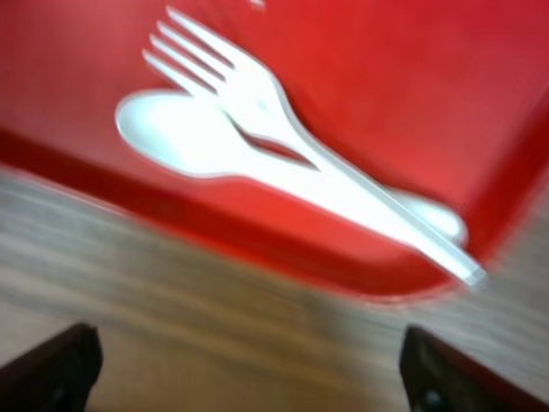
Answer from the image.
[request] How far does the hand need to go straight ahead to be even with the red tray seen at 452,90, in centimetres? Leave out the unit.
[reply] 8.5
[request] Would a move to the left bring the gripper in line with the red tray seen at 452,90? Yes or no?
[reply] no
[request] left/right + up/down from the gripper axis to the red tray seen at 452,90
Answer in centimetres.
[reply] 8.4 to the right, then 5.1 up
